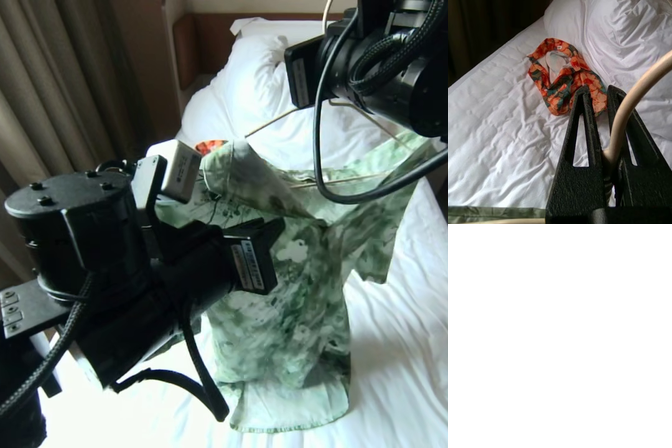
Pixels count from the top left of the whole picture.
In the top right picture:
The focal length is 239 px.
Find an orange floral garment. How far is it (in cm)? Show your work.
Pixel: (563, 75)
Opposite edges: (541, 95), (588, 67)
Apparent span = √((588 − 541)² + (95 − 67)²) = 55 px
Actual span ≈ 22.1 cm
Depth = focal length × actual span / apparent span = 239 × 22.1 / 55 = 96.0 cm
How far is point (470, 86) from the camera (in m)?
0.919
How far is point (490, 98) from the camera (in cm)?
89.9
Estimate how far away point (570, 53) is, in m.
0.999
